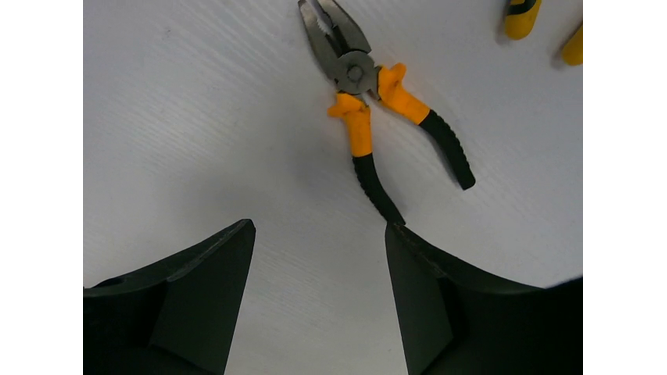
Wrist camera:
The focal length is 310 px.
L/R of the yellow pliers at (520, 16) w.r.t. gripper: Right
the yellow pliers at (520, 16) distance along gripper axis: 0.077 meters
